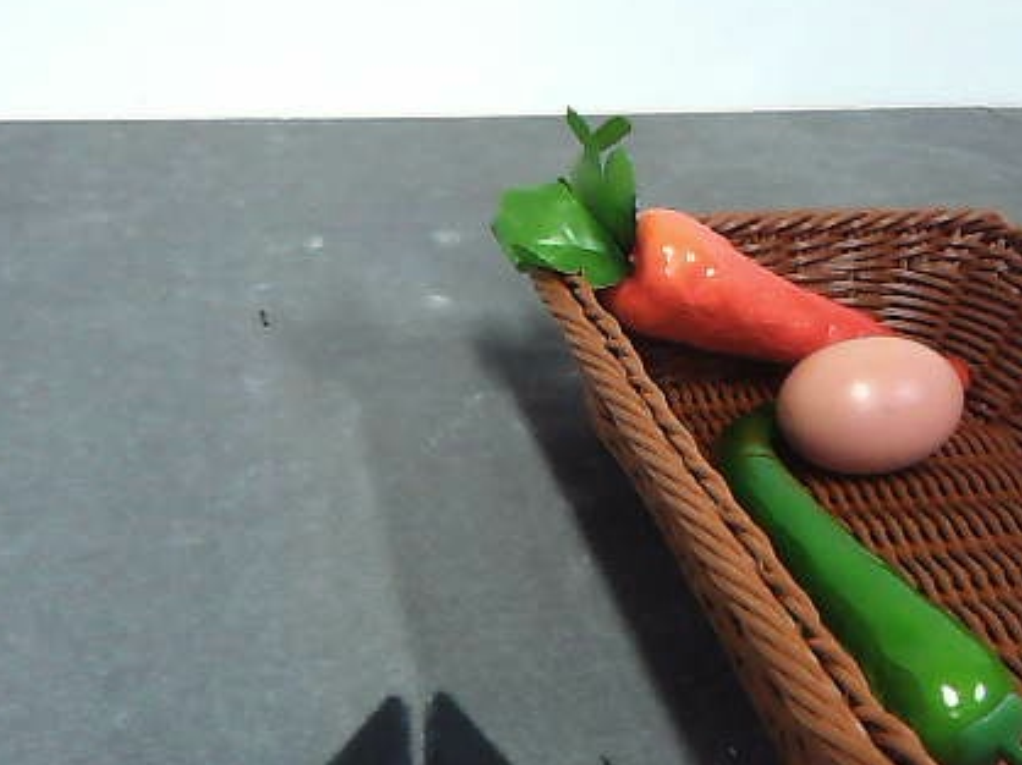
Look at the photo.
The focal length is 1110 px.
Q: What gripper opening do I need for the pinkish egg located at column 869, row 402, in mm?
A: 57
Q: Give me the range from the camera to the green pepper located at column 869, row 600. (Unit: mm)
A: 265
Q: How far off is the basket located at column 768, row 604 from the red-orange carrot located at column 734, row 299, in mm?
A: 173
